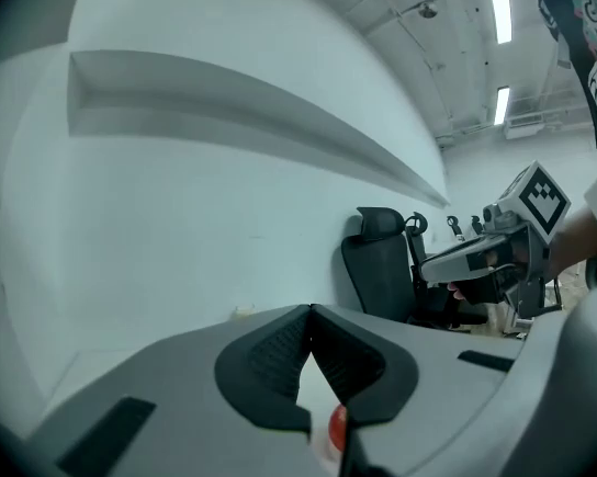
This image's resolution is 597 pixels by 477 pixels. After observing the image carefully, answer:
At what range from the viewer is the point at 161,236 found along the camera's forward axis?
37.6cm

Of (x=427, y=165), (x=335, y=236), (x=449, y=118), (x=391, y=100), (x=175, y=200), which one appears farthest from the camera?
(x=449, y=118)

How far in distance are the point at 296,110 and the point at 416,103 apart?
2.97 meters

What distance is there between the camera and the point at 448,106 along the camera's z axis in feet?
5.59

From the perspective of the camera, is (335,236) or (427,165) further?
(427,165)

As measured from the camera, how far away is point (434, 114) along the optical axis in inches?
78.49

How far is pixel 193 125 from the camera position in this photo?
0.40 metres

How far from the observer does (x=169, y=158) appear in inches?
14.73

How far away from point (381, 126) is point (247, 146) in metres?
0.80

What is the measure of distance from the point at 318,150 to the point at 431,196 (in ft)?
8.27

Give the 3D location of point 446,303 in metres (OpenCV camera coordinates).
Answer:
(0.872, 0.410, 0.755)

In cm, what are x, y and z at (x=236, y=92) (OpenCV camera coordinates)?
(-20.1, -44.6, 39.1)

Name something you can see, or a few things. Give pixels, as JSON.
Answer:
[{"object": "apple", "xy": [337, 429]}]

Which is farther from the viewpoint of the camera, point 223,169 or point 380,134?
point 380,134

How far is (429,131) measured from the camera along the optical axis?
221.7 centimetres

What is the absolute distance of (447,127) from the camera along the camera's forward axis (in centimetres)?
221.2

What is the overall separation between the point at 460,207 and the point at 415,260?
3397mm

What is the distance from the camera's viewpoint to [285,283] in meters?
0.60
